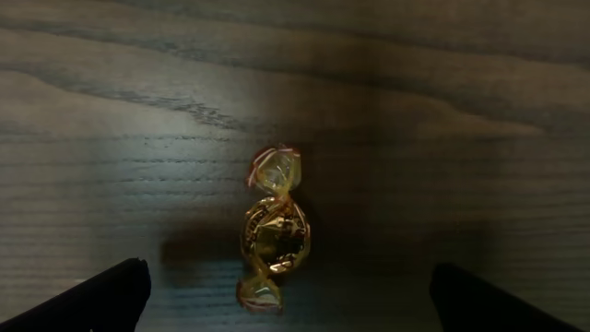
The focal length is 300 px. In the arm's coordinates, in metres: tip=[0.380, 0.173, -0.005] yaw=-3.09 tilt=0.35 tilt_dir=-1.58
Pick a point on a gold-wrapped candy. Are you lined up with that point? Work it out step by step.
Gold-wrapped candy: at (275, 230)
Going straight down, the gripper lands at: (294, 261)
Offset right in the picture: about -0.006 m
Offset up in the picture: about 0.011 m
Picture right, in the arm's axes = (cos(yaw), sin(yaw)) = (cos(-3.09), sin(-3.09)) = (-0.999, -0.052)
Picture up, in the arm's axes = (-sin(yaw), cos(yaw)) = (0.052, -0.999)
Move = offset right * picture right + offset up * picture up = -0.006 * (-0.999, -0.052) + 0.011 * (0.052, -0.999) = (0.007, -0.011) m
New position = tip + move = (0.380, 0.173) + (0.007, -0.011) = (0.387, 0.162) m
Distance to move = sqrt(0.007^2 + (-0.011)^2) = 0.013 m
Lined up (within 0.02 m)? 0.013 < 0.02, so yes
